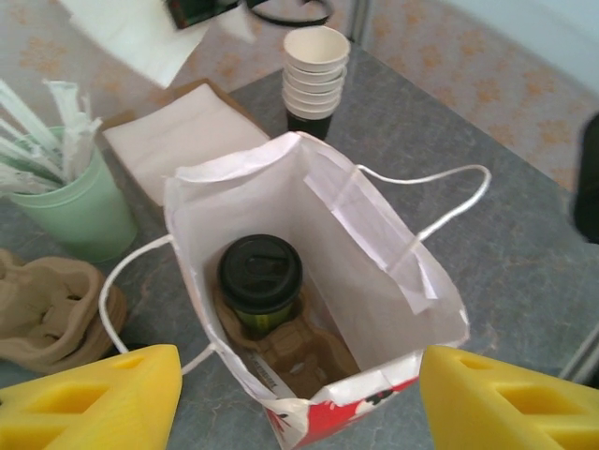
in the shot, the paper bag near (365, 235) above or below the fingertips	Above
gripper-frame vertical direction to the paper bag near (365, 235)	Down
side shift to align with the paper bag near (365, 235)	Right by 5 centimetres
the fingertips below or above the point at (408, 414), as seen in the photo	Above
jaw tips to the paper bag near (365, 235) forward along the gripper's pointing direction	19 centimetres
